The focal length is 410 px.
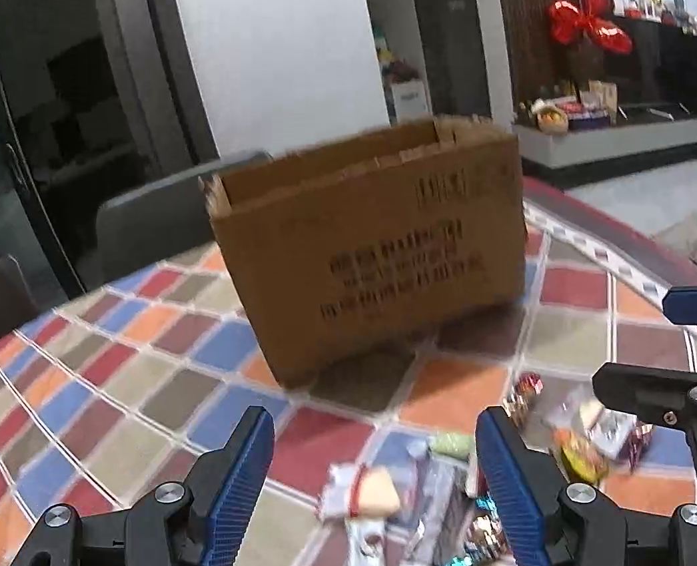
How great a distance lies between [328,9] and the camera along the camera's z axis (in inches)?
44.02

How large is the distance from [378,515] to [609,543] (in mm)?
181

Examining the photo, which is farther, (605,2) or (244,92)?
(605,2)

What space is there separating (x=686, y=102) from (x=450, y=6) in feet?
7.044

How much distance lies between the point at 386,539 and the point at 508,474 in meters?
0.155

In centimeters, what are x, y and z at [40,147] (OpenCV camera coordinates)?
(-144.7, -65.5, 144.1)

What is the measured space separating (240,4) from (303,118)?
0.454 m

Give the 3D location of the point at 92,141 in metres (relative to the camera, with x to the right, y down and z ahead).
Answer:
(-1.188, -0.667, 1.548)

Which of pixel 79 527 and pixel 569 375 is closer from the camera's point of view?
pixel 79 527

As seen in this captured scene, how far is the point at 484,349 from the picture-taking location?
31.0 centimetres

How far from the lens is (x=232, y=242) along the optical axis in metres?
0.256

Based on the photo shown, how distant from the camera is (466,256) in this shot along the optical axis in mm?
307

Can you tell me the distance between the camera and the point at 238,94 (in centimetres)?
118.2

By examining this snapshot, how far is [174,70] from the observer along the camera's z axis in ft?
3.546

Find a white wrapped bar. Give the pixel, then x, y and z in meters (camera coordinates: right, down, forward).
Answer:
(362, 549), at (0.006, 0.142, 0.186)

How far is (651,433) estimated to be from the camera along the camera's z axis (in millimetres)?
193

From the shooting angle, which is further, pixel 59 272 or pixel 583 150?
pixel 583 150

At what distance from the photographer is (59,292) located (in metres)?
1.400
